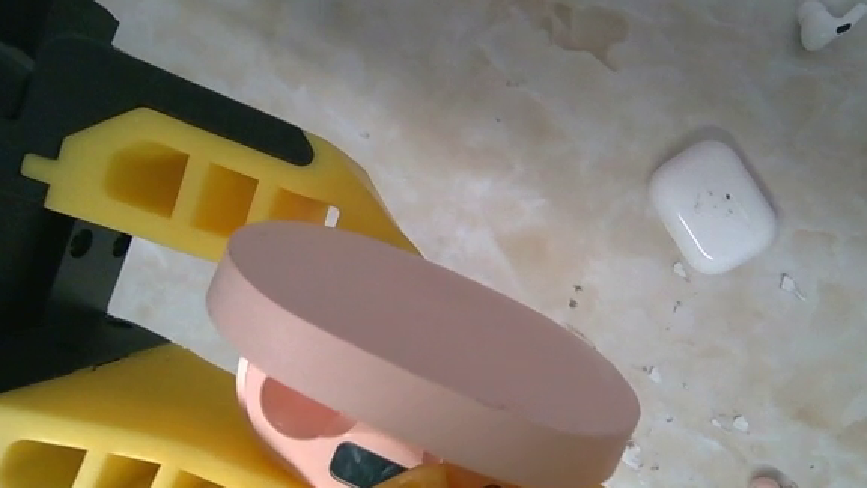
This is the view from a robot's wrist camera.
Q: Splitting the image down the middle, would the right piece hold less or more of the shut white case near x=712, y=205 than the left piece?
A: More
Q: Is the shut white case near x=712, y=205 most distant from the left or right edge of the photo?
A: Left
